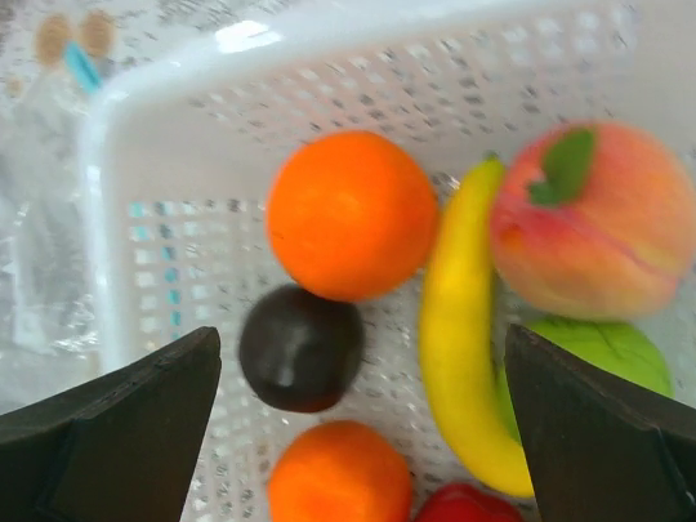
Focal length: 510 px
more distant: point column 324, row 460 or point column 193, row 435 ... point column 324, row 460
3D dist point column 240, row 74 to point column 427, row 1 (inches) ... 3
farther of point column 240, row 74 and point column 106, row 71 ... point column 106, row 71
point column 427, row 1 z-depth (inches) ... 6
point column 638, row 315 to point column 193, row 435 straight line (inches) ... 6
point column 529, row 355 distance from lens (inches) ... 5
point column 106, row 71 to point column 529, row 355 straight line (inches) ... 13
